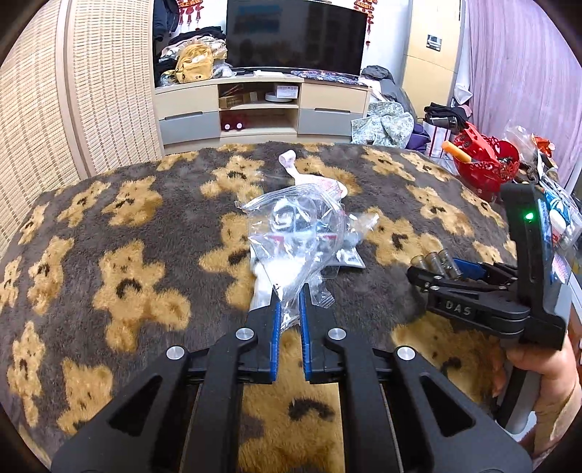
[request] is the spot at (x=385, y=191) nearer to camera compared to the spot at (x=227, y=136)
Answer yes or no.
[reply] Yes
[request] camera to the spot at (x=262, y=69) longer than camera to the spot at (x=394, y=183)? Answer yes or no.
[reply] Yes
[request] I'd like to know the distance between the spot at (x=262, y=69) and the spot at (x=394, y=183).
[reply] 1.507 meters
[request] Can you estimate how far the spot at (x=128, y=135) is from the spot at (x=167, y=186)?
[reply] 0.577 meters
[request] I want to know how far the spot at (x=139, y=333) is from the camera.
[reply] 0.145 meters
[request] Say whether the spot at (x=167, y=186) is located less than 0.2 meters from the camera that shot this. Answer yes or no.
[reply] No
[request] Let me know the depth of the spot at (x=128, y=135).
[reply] 0.598 meters
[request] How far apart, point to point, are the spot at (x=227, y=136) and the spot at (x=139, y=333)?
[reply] 1.401 meters
